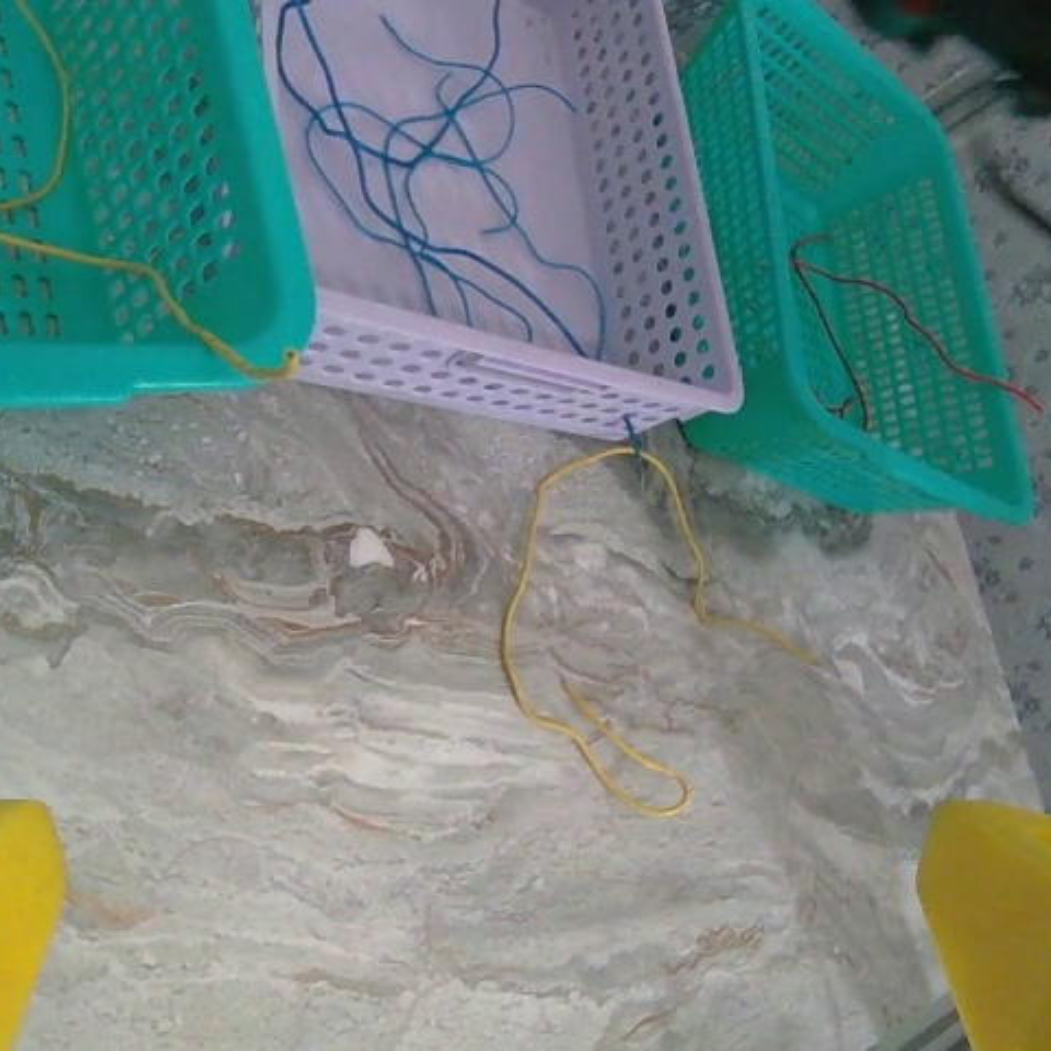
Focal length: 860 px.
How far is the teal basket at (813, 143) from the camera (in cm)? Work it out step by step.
Actual size ≈ 33.9 cm
Edge pixels: (854, 43), (860, 511)
Size in the image = √((860 − 854)² + (511 − 43)²) = 468 px
Depth = focal length × actual size / size in the image = 860 × 33.9 / 468 = 62.3 cm
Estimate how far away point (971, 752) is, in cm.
63.3
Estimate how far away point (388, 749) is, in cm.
35.4
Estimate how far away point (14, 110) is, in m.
0.332
